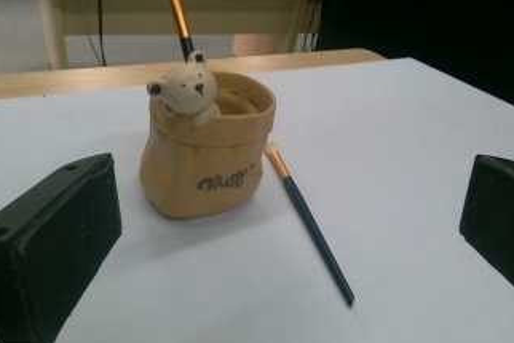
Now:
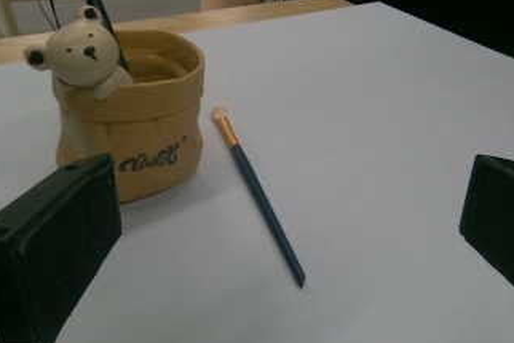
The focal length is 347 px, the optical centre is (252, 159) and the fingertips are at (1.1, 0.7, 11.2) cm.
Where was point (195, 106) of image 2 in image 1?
[264, 139]
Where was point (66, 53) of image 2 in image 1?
[181, 87]
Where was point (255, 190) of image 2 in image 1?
[306, 217]
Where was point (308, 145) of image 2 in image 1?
[351, 182]
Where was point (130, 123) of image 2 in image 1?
[213, 148]
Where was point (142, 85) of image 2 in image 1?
[229, 117]
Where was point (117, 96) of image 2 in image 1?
[209, 125]
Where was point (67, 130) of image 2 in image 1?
[159, 150]
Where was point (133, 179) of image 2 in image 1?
[205, 197]
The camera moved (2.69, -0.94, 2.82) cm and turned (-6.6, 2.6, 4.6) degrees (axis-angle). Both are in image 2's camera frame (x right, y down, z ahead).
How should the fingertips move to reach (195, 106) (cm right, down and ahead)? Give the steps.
In image 1: (264, 139)
Lens distortion: small
Corrected for the turn = (264, 139) rotated by (6.6, -2.6, -4.6) degrees = (245, 98)
Shift in x = 245 - 195 = 50 px
Pixels from centre = 245 - 252 = -7 px
Depth = (focal length · move right - pixels from centre · move ahead) / shift = (347 · 2.69 - (-7) · 2.82) / 50 = (933.43 - (-19.74)) / 50 = 953.17 / 50 = 19.1 cm
Right of the camera = (x - centre x) · depth / focal length = (195 - 252) · 19.1 / 347 = -3.1 cm
Down from the camera = (y - centre y) · depth / focal length = (106 - 159) · 19.1 / 347 = -2.9 cm
Offset = (right, down, depth) - fingertips = (-3.1, -2.9, 19.1) - (1.1, 0.7, 11.2) = (-4.2, -3.6, 7.9) cm
If I closed now, would that point be between the fingertips? no
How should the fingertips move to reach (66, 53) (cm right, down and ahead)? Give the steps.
In image 1: (181, 87)
Lens distortion: small
Corrected for the turn = (181, 87) rotated by (6.6, -2.6, -4.6) degrees = (155, 50)
Shift in x = 155 - 66 = 89 px
Pixels from centre = 155 - 252 = -97 px
Depth = (focal length · move right - pixels from centre · move ahead) / shift = (347 · 2.69 - (-97) · 2.82) / 89 = (933.43 - (-273.54)) / 89 = 1206.97 / 89 = 13.6 cm
Right of the camera = (x - centre x) · depth / focal length = (66 - 252) · 13.6 / 347 = -7.3 cm
Down from the camera = (y - centre y) · depth / focal length = (53 - 159) · 13.6 / 347 = -4.2 cm
Offset = (right, down, depth) - fingertips = (-7.3, -4.2, 13.6) - (1.1, 0.7, 11.2) = (-8.4, -4.9, 2.4) cm
If I closed now, would that point be between the fingertips? no
